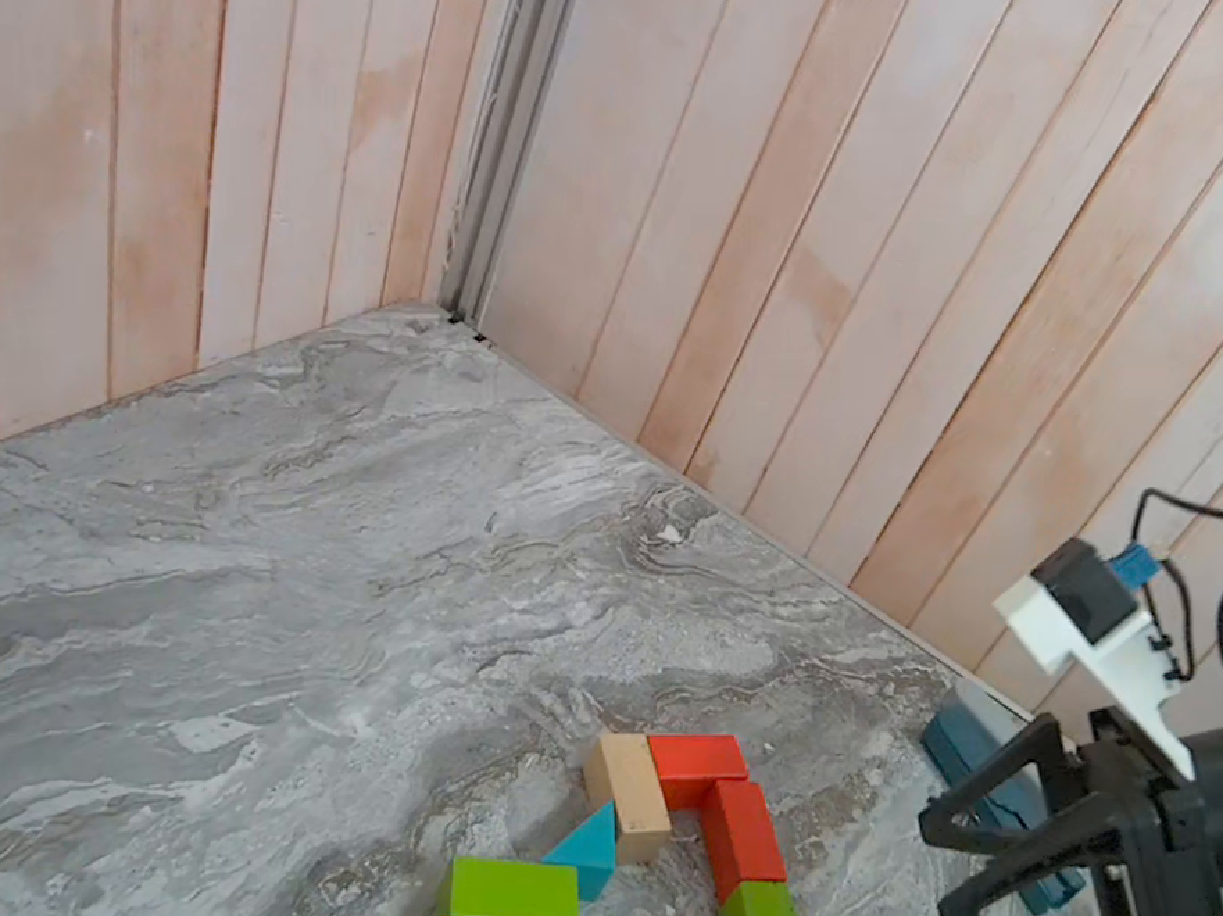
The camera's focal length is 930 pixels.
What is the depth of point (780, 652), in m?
0.69
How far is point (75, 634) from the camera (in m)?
0.46
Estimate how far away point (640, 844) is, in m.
0.49
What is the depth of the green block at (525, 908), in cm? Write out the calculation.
Real span ≈ 5.9 cm
Edges: (448, 902), (578, 913)
Span in pixels = √((578 − 448)² + (913 − 902)²) = 130 px
Depth = focal length × real span ÷ span in pixels = 930 × 5.9 ÷ 130 = 42.2 cm
